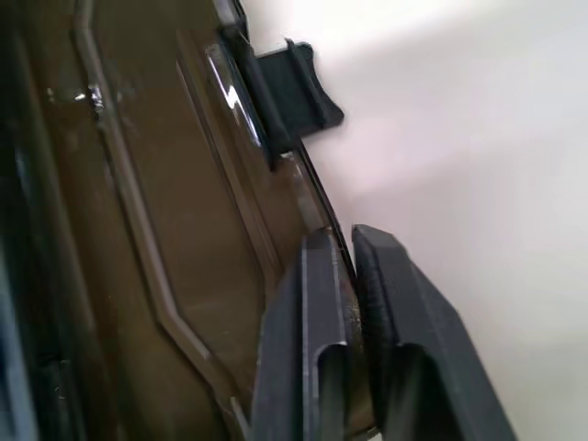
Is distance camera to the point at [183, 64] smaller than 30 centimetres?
yes
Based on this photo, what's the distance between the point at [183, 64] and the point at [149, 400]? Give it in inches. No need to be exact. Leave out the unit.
3
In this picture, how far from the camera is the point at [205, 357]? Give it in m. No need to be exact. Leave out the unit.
0.08
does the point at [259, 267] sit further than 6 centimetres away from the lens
yes
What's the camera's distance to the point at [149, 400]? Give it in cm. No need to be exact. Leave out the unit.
8
